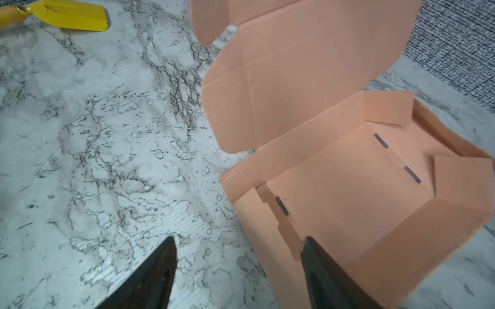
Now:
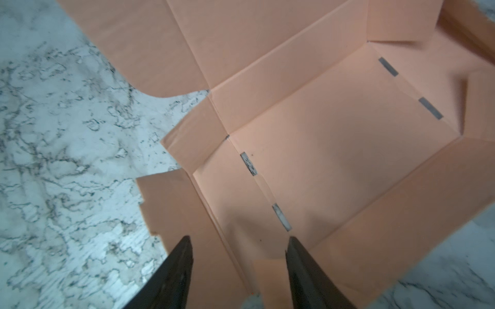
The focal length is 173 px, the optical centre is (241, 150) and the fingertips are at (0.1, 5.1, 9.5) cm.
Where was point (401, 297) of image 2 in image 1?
out of view
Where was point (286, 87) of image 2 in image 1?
[309, 150]
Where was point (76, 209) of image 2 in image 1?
[142, 221]
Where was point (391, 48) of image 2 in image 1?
[382, 126]
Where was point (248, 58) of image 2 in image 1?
[285, 128]
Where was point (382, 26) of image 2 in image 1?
[375, 113]
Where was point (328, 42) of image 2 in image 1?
[338, 118]
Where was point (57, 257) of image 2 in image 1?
[124, 260]
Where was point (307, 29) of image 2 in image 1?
[327, 111]
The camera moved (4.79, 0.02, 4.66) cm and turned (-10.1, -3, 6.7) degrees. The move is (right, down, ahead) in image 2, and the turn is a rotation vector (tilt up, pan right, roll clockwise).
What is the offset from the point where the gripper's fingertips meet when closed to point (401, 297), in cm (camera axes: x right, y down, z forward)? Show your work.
Same point in image 1: out of view, so can't triangulate
Estimated depth ≈ 11.6 cm
Right of the camera ≈ 10.8 cm
Down from the camera ≈ 9.2 cm
From the fingertips = (right, down, depth) - fingertips = (10.8, 9.2, 11.6) - (0.1, 5.1, 9.5) = (10.7, 4.1, 2.1) cm
Would closing now pinch that exact spot? no
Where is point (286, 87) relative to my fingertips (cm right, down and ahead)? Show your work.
Same point in image 1: (309, 150)
Lens distortion: small
Corrected for the turn = (309, 150) rotated by (10.1, 3, -6.7) degrees = (319, 110)
Parallax in x = 319 - 286 = 33 px
Pixels from centre = 319 - 241 = 78 px
Depth = (focal length * move right - pixels from centre * move ahead) / parallax = (173 * 4.79 - 78 * 4.66) / 33 = (828.67 - 363.48) / 33 = 465.19 / 33 = 14.1 cm
Right of the camera ≈ 3.7 cm
Down from the camera ≈ -4.7 cm
From the fingertips = (right, down, depth) - fingertips = (3.7, -4.7, 14.1) - (0.1, 5.1, 9.5) = (3.6, -9.8, 4.6) cm
Would closing now pinch that exact spot? no
